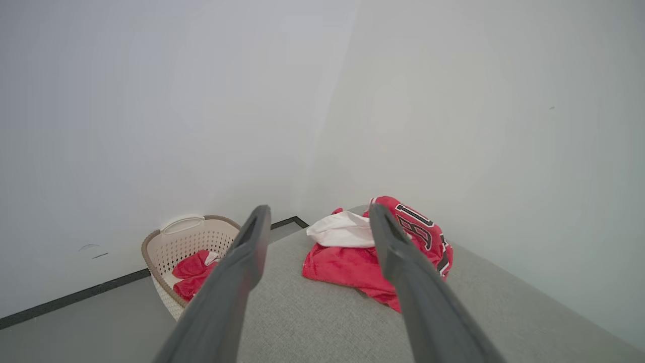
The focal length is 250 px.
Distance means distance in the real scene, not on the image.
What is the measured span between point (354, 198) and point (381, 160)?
16.5 cm

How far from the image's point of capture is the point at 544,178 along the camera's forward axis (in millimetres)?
539

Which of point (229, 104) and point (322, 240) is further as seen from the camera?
point (229, 104)

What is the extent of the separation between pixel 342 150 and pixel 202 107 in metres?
0.451

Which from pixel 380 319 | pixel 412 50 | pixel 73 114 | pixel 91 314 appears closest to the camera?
pixel 380 319

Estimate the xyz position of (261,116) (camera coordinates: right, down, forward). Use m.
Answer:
(-0.164, -0.159, 0.680)

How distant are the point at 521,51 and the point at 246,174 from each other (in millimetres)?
741

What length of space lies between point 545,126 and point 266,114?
2.189 ft

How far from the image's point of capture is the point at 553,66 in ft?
1.633

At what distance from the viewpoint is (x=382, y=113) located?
73.6 cm

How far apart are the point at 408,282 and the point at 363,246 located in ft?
1.013

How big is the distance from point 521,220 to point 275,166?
2.226 ft

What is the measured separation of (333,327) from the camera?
280mm

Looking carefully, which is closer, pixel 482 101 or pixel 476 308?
pixel 476 308

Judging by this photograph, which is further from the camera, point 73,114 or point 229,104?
point 229,104

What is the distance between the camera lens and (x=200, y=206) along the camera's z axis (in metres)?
0.661

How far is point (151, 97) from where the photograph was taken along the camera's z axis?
0.468 metres

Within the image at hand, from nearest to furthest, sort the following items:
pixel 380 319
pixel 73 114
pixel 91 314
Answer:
1. pixel 380 319
2. pixel 73 114
3. pixel 91 314

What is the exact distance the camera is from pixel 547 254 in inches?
21.81

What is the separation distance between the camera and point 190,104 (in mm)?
528

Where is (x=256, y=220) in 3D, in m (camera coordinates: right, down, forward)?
(-0.024, 0.017, 0.091)

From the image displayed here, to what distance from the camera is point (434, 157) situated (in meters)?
0.669

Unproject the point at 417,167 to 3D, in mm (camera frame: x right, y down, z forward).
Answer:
(271, -21, 697)
